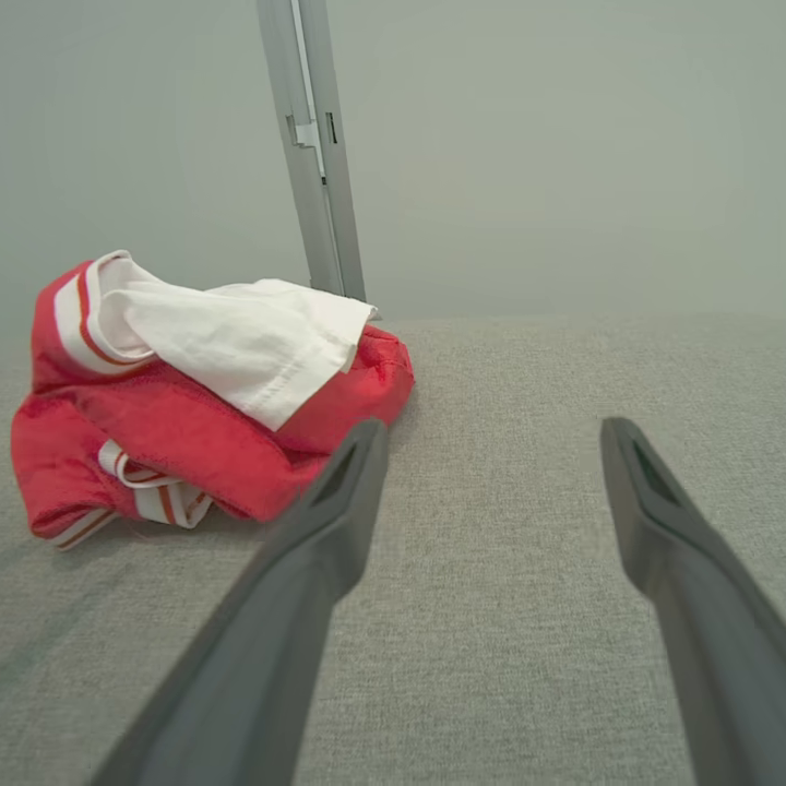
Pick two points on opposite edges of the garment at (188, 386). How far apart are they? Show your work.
Real size: about 19.4 cm
Opposite edges: (19, 410), (407, 355)
Apparent size = sqrt((407 - 19)^2 + (410 - 355)^2) = 392 px
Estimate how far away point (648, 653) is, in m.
0.202
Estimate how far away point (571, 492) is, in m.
0.270
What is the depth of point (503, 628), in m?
0.210
